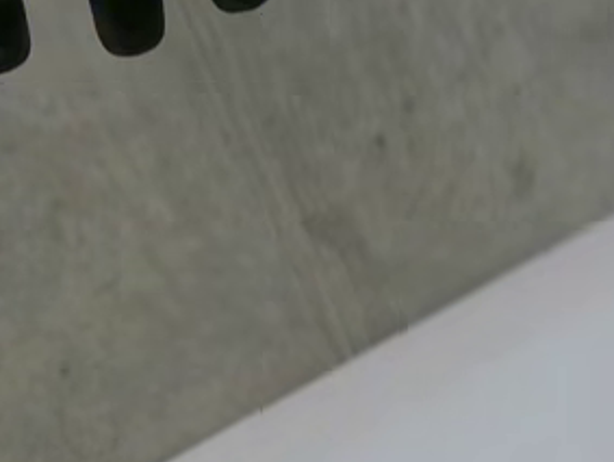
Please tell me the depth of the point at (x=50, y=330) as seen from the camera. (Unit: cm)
61.8 centimeters
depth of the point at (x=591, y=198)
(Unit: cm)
78.9 centimeters
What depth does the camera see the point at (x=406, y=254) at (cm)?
72.3 centimeters
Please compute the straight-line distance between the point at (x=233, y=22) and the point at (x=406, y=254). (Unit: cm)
23.3 centimeters
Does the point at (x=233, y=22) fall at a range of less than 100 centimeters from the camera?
yes
